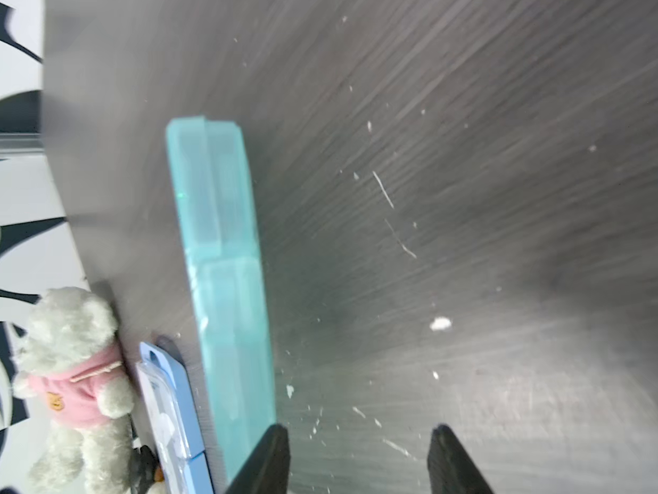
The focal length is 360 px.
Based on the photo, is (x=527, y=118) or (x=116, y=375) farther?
(x=116, y=375)

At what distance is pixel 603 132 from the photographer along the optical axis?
0.087 m

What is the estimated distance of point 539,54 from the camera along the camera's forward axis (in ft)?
0.312

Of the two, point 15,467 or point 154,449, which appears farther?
point 15,467

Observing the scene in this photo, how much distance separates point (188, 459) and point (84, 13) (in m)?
0.463

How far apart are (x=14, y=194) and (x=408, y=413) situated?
926 mm

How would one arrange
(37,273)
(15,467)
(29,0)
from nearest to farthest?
(29,0), (15,467), (37,273)

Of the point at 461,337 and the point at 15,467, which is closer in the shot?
the point at 461,337

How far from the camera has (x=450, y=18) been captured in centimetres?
11.2

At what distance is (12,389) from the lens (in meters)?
0.649

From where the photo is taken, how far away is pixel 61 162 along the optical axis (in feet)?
2.336

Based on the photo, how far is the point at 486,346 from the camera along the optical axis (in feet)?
0.423

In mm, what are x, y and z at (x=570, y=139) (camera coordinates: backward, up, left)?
(-94, 29, -69)

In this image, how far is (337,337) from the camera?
20.0 cm

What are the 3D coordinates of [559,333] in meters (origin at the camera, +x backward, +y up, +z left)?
(-0.108, -0.026, -0.074)

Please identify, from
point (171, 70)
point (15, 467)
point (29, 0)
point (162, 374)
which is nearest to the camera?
point (171, 70)

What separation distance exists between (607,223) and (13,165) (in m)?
1.022

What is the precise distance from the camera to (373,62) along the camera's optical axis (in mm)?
140

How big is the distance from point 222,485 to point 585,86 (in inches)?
18.06

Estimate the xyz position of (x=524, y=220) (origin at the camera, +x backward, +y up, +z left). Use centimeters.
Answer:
(-10.9, 0.8, -6.3)

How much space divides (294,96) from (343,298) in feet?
0.324

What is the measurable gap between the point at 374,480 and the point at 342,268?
0.115 meters

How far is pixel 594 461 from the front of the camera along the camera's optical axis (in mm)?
108
